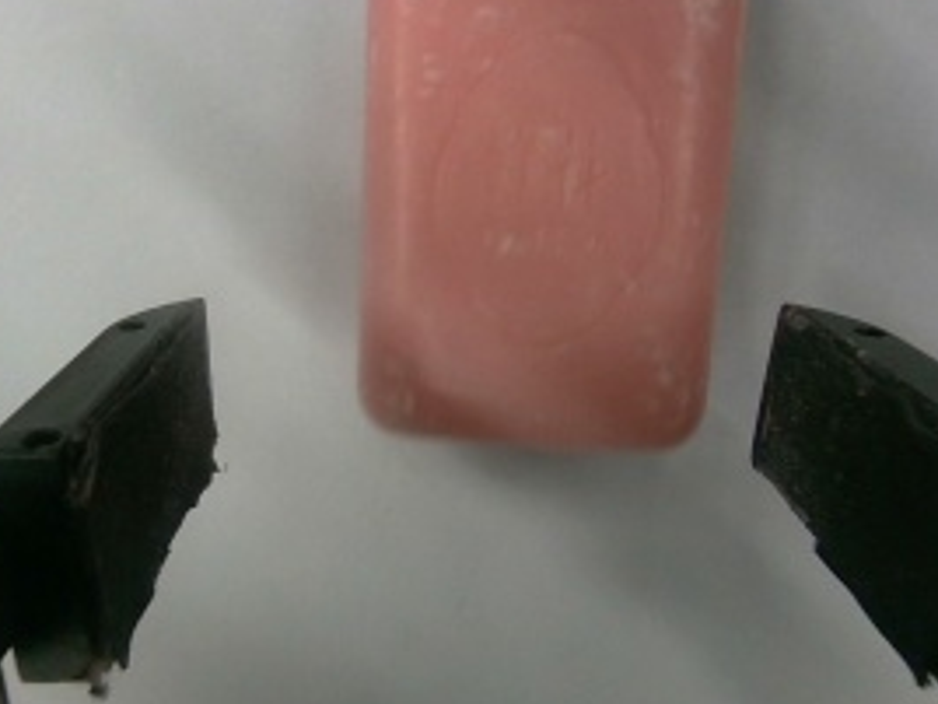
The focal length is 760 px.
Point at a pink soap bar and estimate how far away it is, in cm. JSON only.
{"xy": [554, 15], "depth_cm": 10.6}
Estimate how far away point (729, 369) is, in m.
0.143
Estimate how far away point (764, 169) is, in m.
0.136
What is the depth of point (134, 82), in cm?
13.9
